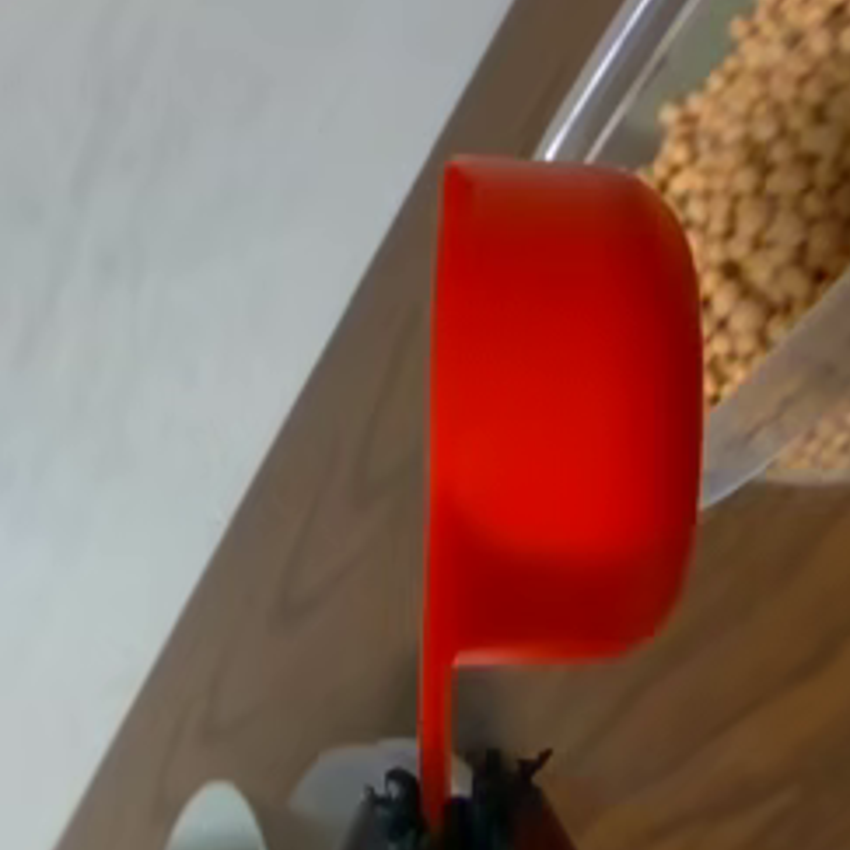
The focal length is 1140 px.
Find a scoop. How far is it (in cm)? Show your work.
Position in the image: (564, 327)
Opposite edges: (429, 492), (695, 501)
Size in the image = sqrt((695 - 429)^2 + (501 - 492)^2) = 266 px
Real size: about 2.4 cm
Distance from the camera = focal length * real size / size in the image = 1140 * 2.4 / 266 = 10.3 cm
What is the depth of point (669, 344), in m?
0.102
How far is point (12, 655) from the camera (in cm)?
73.2
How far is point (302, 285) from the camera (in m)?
0.567
